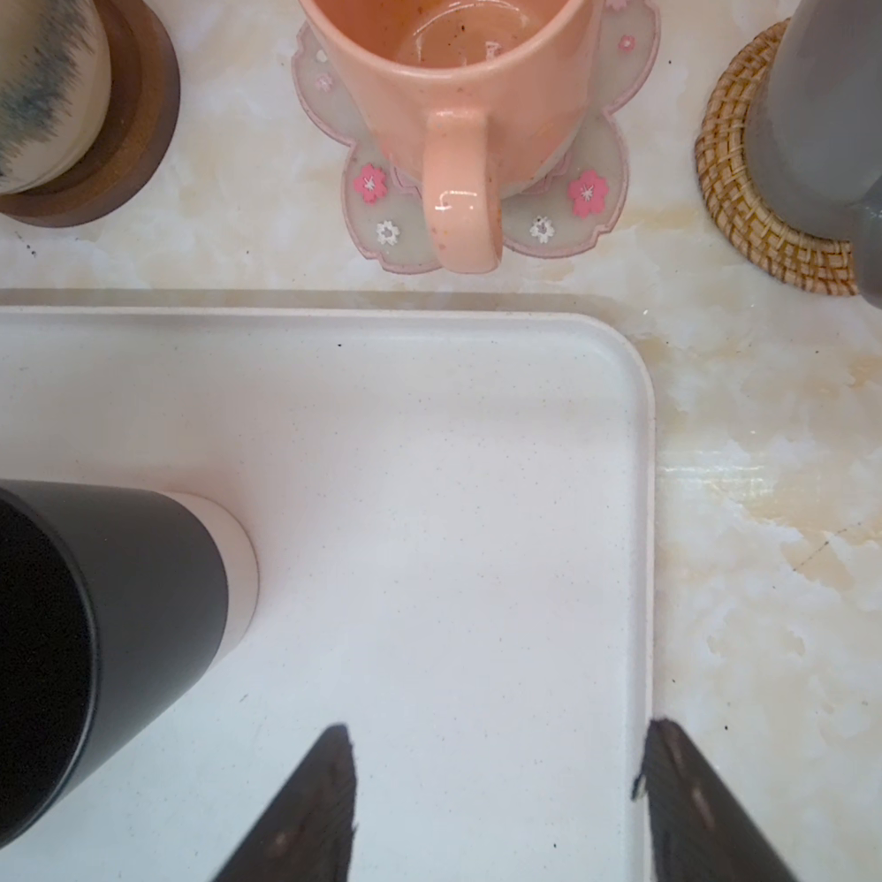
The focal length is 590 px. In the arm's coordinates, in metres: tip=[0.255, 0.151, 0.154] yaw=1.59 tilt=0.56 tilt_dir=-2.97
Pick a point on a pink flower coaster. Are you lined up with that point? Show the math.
Pink flower coaster: at (596, 177)
Spot straight below the gripper: (525, 590)
Gap right in the image ≈ 0.031 m
Gap up in the image ≈ 0.155 m
Image right, in the arm's axes = (cos(yaw), sin(yaw)) = (cos(1.59), sin(1.59)) = (-0.019, 1.000)
Image up, in the arm's axes = (-sin(yaw), cos(yaw)) = (-1.000, -0.019)
Move = gap right × image right + gap up × image up = 0.031 × (-0.019, 1.000) + 0.155 × (-1.000, -0.019) = (-0.156, 0.028) m
Goal = tip + move = (0.255, 0.151) + (-0.156, 0.028) = (0.099, 0.179) m
Distance to move = √((-0.156)² + 0.028²) = 0.158 m
Lined up (within 0.02 m)? 0.158 ≥ 0.02, so no
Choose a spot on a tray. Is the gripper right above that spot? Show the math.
Tray: at (467, 463)
Spot straight below the gripper: (525, 590)
Gap right in the image ≈ -0.023 m
Gap up in the image ≈ 0.046 m
Image right, in the arm's axes = (cos(yaw), sin(yaw)) = (cos(1.59), sin(1.59)) = (-0.019, 1.000)
Image up, in the arm's axes = (-sin(yaw), cos(yaw)) = (-1.000, -0.019)
Move = gap right × image right + gap up × image up = -0.023 × (-0.019, 1.000) + 0.046 × (-1.000, -0.019) = (-0.046, -0.024) m
Goal = tip + move = (0.255, 0.151) + (-0.046, -0.024) = (0.209, 0.127) m
Distance to move = √((-0.046)² + (-0.024)²) = 0.052 m
Lined up (within 0.02 m)? 0.052 ≥ 0.02, so no
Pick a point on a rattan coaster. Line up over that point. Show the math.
Rattan coaster: at (743, 177)
Spot straight below the gripper: (525, 590)
Gap right in the image ≈ 0.088 m
Gap up in the image ≈ 0.150 m
Image right, in the arm's axes = (cos(yaw), sin(yaw)) = (cos(1.59), sin(1.59)) = (-0.019, 1.000)
Image up, in the arm's axes = (-sin(yaw), cos(yaw)) = (-1.000, -0.019)
Move = gap right × image right + gap up × image up = 0.088 × (-0.019, 1.000) + 0.150 × (-1.000, -0.019) = (-0.152, 0.085) m
Goal = tip + move = (0.255, 0.151) + (-0.152, 0.085) = (0.103, 0.236) m
Distance to move = √((-0.152)² + 0.085²) = 0.174 m
Lined up already (within 0.02 m)? 0.174 ≥ 0.02, so no
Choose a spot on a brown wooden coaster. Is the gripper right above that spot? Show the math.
Brown wooden coaster: at (128, 95)
Spot straight below the gripper: (525, 590)
Gap right in the image ≈ -0.163 m
Gap up in the image ≈ 0.191 m
Image right, in the arm's axes = (cos(yaw), sin(yaw)) = (cos(1.59), sin(1.59)) = (-0.019, 1.000)
Image up, in the arm's axes = (-sin(yaw), cos(yaw)) = (-1.000, -0.019)
Move = gap right × image right + gap up × image up = -0.163 × (-0.019, 1.000) + 0.191 × (-1.000, -0.019) = (-0.188, -0.167) m
Goal = tip + move = (0.255, 0.151) + (-0.188, -0.167) = (0.067, -0.016) m
Distance to move = √((-0.188)² + (-0.167)²) = 0.251 m
Lined up (within 0.02 m)? 0.251 ≥ 0.02, so no
